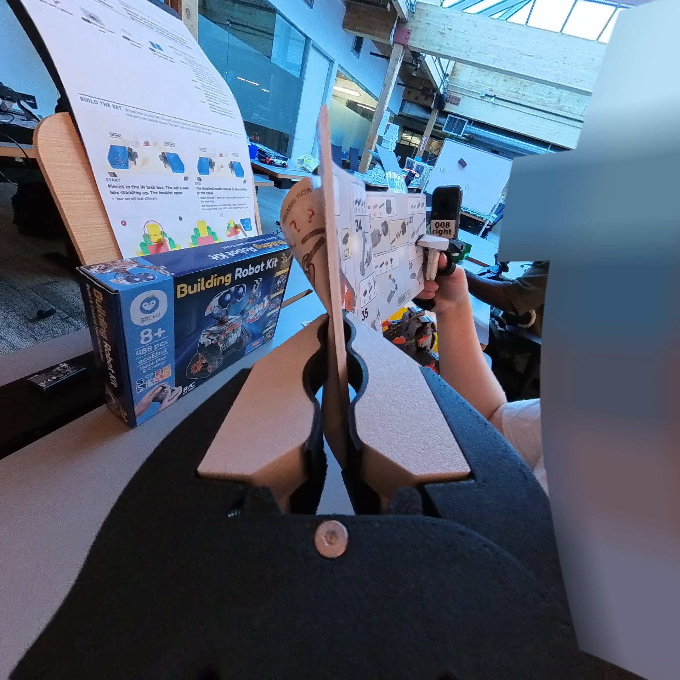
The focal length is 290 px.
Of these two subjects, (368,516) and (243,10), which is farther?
(243,10)

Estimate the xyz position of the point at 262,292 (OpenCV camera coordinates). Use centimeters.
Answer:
(-13.8, -8.5, 51.1)

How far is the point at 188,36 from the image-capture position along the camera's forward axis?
0.479 m

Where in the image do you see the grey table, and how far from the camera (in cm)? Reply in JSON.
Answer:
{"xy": [55, 497], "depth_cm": 31.5}

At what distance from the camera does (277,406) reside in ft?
0.268

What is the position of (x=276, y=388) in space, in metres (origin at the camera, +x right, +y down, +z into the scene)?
(-0.020, 0.015, 0.088)

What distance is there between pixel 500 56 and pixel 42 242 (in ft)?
22.187

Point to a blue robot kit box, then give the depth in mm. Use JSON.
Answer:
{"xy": [191, 323], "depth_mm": 391}

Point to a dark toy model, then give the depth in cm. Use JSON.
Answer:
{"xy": [415, 331], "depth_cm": 61.5}

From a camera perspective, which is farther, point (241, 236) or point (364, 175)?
point (364, 175)

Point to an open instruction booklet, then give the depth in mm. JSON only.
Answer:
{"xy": [383, 250], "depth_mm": 294}

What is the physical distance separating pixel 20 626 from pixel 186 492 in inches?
14.34

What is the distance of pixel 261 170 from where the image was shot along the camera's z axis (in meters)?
2.387

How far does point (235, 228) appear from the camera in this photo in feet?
1.782

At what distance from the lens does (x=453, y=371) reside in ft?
1.682

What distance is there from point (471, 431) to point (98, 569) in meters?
0.082

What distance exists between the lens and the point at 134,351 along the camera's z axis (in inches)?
13.13

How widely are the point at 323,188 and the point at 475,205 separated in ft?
13.897

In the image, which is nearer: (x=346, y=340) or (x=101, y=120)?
(x=346, y=340)

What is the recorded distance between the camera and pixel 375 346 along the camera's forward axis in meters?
0.106

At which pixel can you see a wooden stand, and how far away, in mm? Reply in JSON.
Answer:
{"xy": [71, 188], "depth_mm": 317}

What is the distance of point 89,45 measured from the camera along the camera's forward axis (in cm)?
31.9
